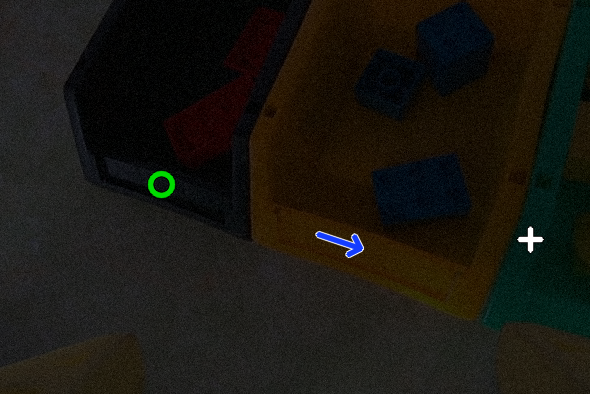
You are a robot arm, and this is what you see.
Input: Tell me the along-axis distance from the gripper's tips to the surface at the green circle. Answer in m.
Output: Still 0.173 m.
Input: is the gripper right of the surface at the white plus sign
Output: No.
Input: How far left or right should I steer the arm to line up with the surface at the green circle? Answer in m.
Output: 0.087 m to the left, roughly.
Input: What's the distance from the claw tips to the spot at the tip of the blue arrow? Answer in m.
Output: Estimated at 0.138 m.
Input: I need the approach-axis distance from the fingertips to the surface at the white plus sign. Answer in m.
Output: 0.087 m along the approach axis.
